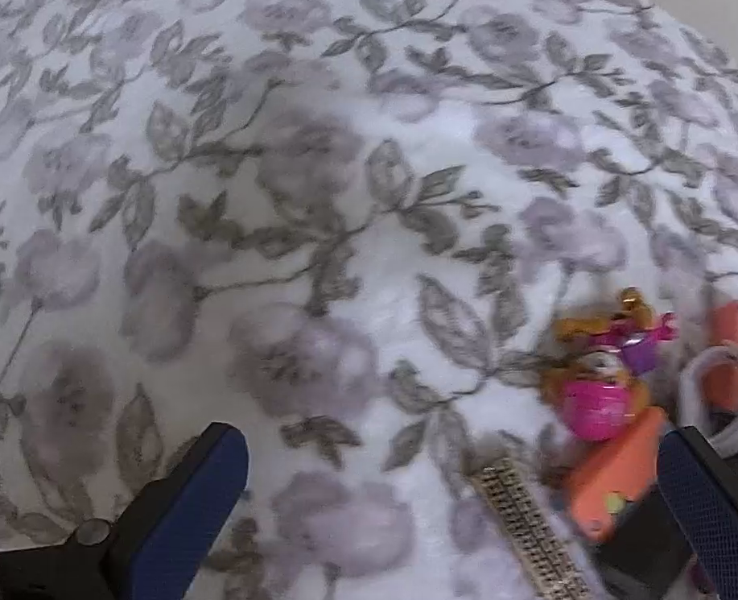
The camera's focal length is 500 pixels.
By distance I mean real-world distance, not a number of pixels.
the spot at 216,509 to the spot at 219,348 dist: 14 centimeters
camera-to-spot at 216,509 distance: 10 centimeters
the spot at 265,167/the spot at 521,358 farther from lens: The spot at 265,167
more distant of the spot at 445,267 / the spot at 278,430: The spot at 445,267
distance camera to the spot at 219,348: 23 centimeters
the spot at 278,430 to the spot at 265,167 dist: 14 centimeters
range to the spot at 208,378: 23 centimeters
